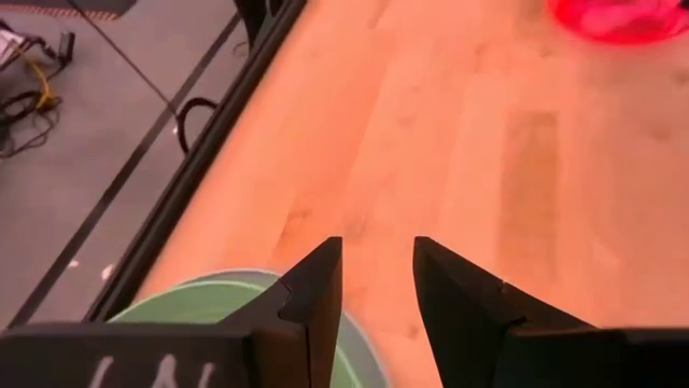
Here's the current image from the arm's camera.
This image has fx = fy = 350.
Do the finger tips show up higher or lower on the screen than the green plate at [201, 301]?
Higher.
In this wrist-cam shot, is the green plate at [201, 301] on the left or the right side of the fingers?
Left.
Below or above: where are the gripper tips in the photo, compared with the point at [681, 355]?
Above.
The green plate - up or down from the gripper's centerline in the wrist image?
Down.
